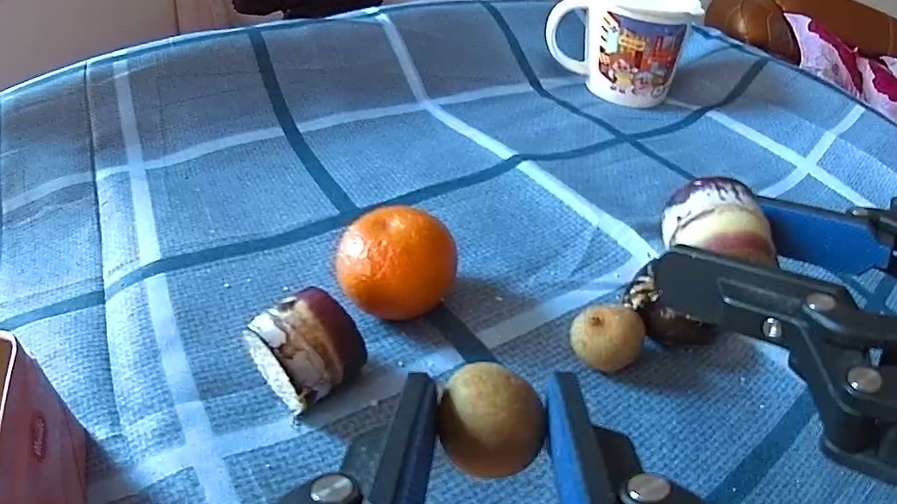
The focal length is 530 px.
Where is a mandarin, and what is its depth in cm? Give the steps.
Pixel: (397, 262)
Endpoints: (354, 220), (440, 305)
Apparent size = √((440 − 354)² + (305 − 220)²) = 121 px
Real size ≈ 4.7 cm
Distance = focal length × real size / apparent size = 530 × 4.7 / 121 = 20.6 cm
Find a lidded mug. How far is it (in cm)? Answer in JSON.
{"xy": [626, 40], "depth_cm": 38.2}
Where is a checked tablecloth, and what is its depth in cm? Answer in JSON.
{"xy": [159, 148], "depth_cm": 28.1}
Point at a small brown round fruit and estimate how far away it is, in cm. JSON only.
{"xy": [493, 420], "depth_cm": 11.2}
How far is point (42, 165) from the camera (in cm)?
24.0
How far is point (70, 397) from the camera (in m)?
0.152
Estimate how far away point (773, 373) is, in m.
0.196
